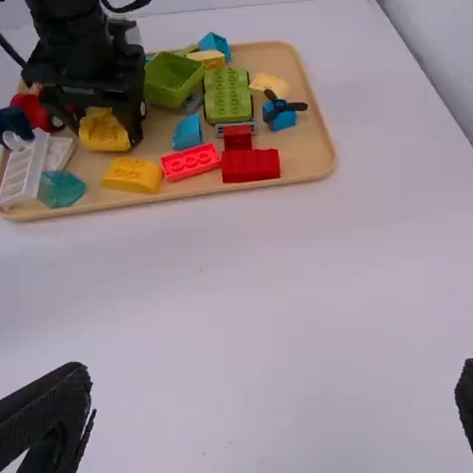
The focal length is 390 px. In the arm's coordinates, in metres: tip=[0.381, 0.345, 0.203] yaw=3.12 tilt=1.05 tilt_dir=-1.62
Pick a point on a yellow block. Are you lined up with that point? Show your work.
Yellow block: at (129, 174)
Going straight down, the gripper lands at: (268, 462)
Error right in the picture ≈ -0.149 m
Error up in the picture ≈ 0.265 m
Picture right, in the arm's axes = (cos(yaw), sin(yaw)) = (cos(3.12), sin(3.12)) = (-1.000, 0.022)
Picture up, in the arm's axes = (-sin(yaw), cos(yaw)) = (-0.022, -1.000)
Move = error right · picture right + error up · picture up = -0.149 · (-1.000, 0.022) + 0.265 · (-0.022, -1.000) = (0.143, -0.268) m
New position = tip + move = (0.381, 0.345) + (0.143, -0.268) = (0.524, 0.077) m
Distance to move = √(0.143² + (-0.268)²) = 0.304 m
Lined up (within 0.02 m)? 0.304 ≥ 0.02, so no
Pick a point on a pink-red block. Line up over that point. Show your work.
Pink-red block: at (181, 165)
Going straight down, the gripper lands at: (268, 462)
Error right in the picture ≈ -0.097 m
Error up in the picture ≈ 0.288 m
Picture right, in the arm's axes = (cos(yaw), sin(yaw)) = (cos(3.12), sin(3.12)) = (-1.000, 0.022)
Picture up, in the arm's axes = (-sin(yaw), cos(yaw)) = (-0.022, -1.000)
Move = error right · picture right + error up · picture up = -0.097 · (-1.000, 0.022) + 0.288 · (-0.022, -1.000) = (0.091, -0.290) m
New position = tip + move = (0.381, 0.345) + (0.091, -0.290) = (0.472, 0.055) m
Distance to move = √(0.091² + (-0.290)²) = 0.304 m
Lined up before the move (within 0.02 m)? 0.304 ≥ 0.02, so no
